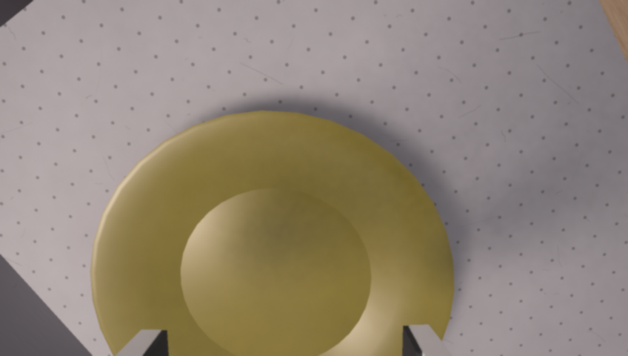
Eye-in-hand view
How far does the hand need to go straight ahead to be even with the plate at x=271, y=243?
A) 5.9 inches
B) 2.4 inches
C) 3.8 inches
B)
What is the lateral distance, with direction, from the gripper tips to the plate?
left 0.5 inches
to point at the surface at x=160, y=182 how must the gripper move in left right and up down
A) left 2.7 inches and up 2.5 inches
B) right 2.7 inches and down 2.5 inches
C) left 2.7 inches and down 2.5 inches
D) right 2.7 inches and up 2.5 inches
A)
